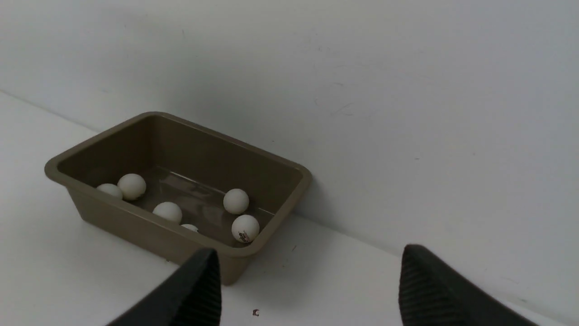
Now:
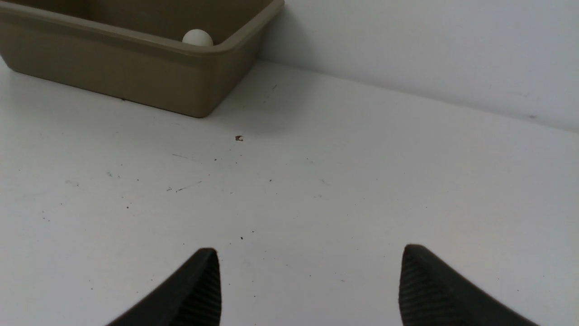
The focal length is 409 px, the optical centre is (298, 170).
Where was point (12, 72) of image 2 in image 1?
[83, 221]
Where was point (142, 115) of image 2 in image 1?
hidden
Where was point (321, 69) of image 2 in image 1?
[338, 227]
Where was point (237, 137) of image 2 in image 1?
[254, 311]
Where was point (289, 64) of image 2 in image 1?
[311, 218]
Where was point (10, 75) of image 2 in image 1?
[80, 225]
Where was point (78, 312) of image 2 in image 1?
out of view
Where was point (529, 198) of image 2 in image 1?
out of view
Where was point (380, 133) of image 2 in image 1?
[379, 313]
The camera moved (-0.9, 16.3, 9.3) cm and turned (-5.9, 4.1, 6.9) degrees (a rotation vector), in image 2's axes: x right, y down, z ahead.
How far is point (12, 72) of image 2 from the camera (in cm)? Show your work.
Same point in image 1: (83, 221)
Lens distortion: small
Without the rotation = (83, 221) rotated by (5.9, -4.1, -6.9) degrees = (52, 208)
Disparity in y = 208 - 72 = 136 px
Pixels from centre = 208 - 170 = 38 px
Depth = (focal length * move down - pixels from centre * move ahead) / disparity = (409 * 16.3 - 38 * 9.3) / 136 = (6666.7 - 353.4) / 136 = 6313.3 / 136 = 46.4 cm
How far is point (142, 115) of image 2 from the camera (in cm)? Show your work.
Same point in image 1: hidden, so can't triangulate
Depth: about 43.6 cm
